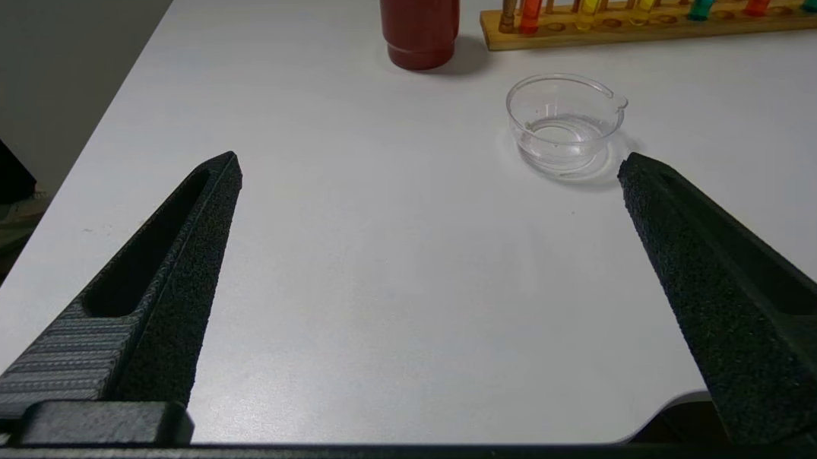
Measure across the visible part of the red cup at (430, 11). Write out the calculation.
True span ≈ 7.4 cm
Endpoints: (381, 11), (459, 11)
Span in pixels = 459 − 381 = 78 px
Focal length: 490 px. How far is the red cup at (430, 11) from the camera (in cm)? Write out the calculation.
Depth = focal length × true span ÷ span in pixels = 490 × 7.4 ÷ 78 = 46.5 cm
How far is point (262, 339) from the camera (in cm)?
30.3
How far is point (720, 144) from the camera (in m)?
0.393
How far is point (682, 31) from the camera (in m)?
0.496
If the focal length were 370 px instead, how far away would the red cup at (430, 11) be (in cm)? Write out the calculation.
Depth = focal length × true span ÷ span in pixels = 370 × 7.4 ÷ 78 = 35.1 cm
